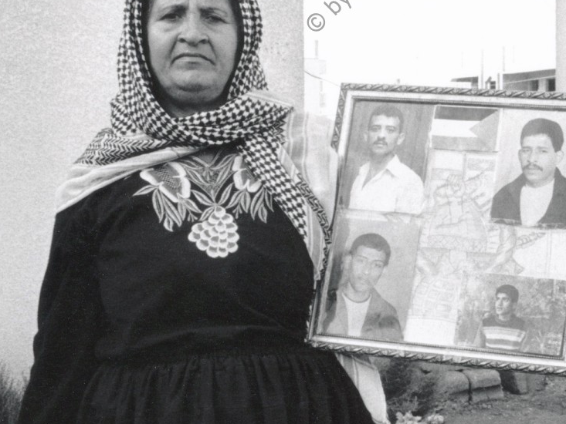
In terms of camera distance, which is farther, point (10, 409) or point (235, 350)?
point (10, 409)

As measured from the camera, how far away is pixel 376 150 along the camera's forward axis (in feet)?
8.26

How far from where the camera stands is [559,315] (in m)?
2.40

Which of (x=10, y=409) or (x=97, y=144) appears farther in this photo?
(x=10, y=409)

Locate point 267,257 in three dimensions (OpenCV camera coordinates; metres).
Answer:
(-0.03, 0.09, 2.30)

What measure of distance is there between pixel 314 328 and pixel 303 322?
0.08ft

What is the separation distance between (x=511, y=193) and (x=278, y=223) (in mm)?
517

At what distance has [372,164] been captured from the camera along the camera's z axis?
2.51m

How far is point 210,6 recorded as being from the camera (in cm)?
239

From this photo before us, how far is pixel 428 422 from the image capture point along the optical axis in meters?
6.72

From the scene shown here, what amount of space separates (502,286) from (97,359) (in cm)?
86

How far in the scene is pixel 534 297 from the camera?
7.95 ft

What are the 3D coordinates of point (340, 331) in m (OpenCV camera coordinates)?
(0.12, 0.24, 2.39)

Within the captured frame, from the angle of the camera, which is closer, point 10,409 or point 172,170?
point 172,170

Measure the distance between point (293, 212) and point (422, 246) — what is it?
309 mm

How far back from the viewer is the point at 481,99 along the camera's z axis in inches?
99.4

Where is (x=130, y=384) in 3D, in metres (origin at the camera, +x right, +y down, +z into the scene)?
(-0.29, 0.34, 2.31)

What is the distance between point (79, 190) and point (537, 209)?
3.13 ft

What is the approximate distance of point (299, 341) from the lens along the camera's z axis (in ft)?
7.78

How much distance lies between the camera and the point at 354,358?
2426 mm

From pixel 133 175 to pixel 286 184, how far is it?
1.01 ft
